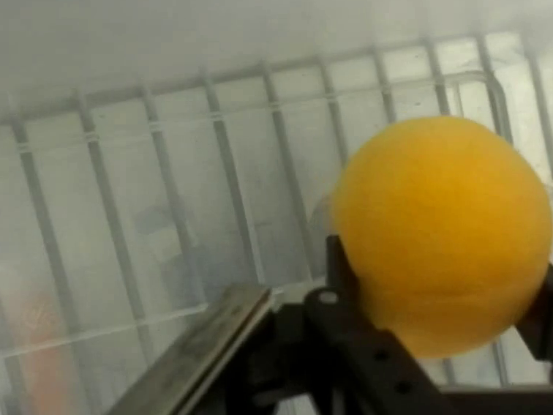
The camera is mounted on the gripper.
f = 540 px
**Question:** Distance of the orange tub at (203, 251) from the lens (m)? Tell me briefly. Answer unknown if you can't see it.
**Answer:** unknown

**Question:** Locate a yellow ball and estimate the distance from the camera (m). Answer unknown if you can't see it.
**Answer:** (442, 220), 0.128m

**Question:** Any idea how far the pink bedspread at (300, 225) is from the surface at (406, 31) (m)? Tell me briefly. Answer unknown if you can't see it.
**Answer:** unknown

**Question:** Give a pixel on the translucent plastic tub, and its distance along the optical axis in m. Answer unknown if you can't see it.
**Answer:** (161, 15), 0.150m

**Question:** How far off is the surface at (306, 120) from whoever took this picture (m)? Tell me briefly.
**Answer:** Its depth is about 0.187m.

